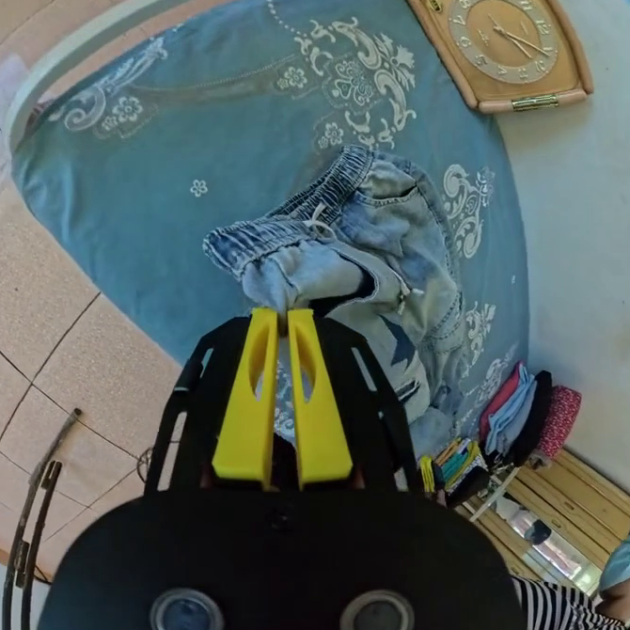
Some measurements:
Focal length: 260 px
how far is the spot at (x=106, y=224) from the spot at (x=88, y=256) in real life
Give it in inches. about 2.0 inches
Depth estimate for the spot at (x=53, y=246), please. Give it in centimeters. about 60.1 centimeters
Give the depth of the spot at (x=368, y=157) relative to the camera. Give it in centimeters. about 41.6 centimeters
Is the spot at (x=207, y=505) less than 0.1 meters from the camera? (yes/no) yes
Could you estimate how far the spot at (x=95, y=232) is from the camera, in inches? about 10.4 inches
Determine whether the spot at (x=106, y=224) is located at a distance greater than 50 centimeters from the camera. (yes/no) no
